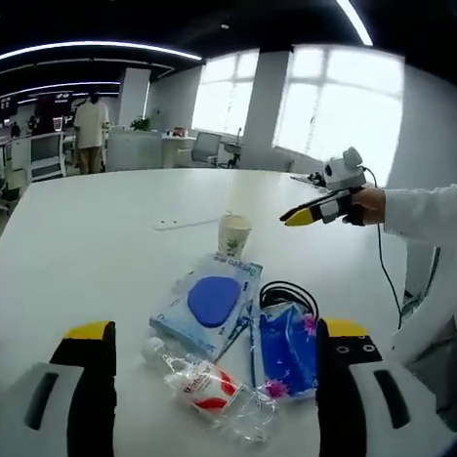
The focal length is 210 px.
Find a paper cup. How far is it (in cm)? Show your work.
Location: (234, 227)
Opposite edges: (219, 232), (246, 239)
Apparent size = √((246 − 219)² + (239 − 232)²) = 28 px
Real size ≈ 5.7 cm
Distance from the camera = focal length × real size / apparent size = 210 × 5.7 / 28 = 42.8 cm
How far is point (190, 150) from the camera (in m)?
3.123
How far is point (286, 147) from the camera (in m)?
2.675
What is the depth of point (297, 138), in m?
2.499
